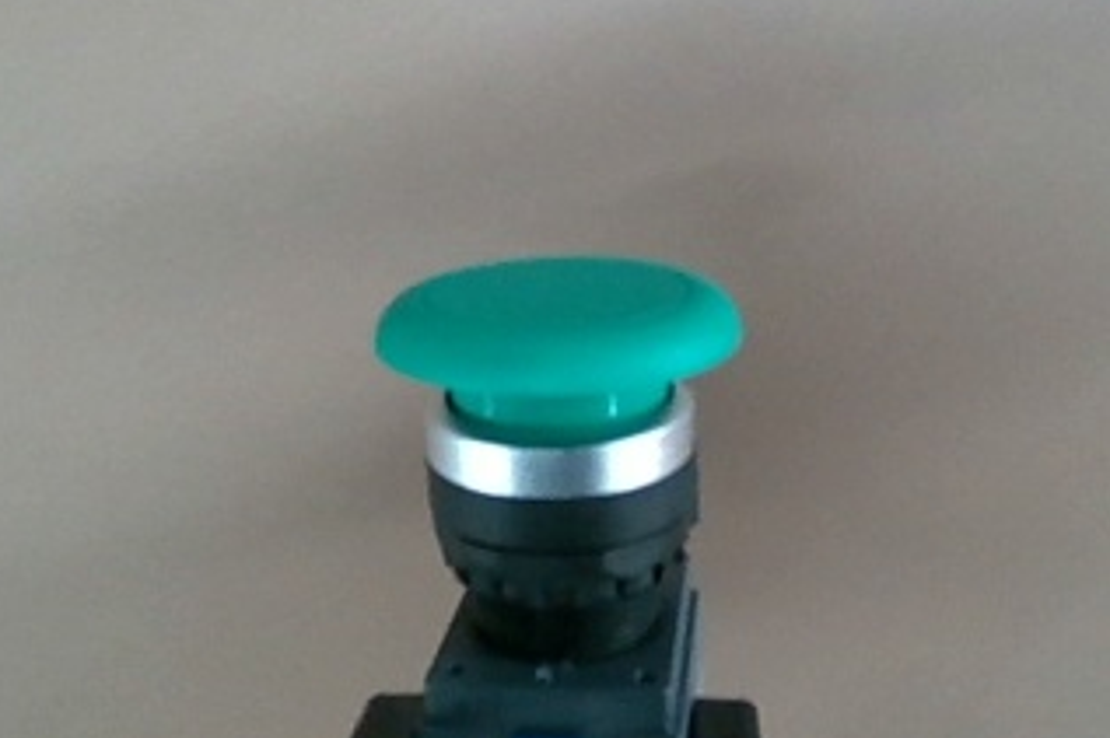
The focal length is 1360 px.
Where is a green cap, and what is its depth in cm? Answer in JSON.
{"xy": [565, 323], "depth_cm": 13.9}
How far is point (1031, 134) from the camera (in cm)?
31.5
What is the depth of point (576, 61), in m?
0.316
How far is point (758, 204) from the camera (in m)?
0.322
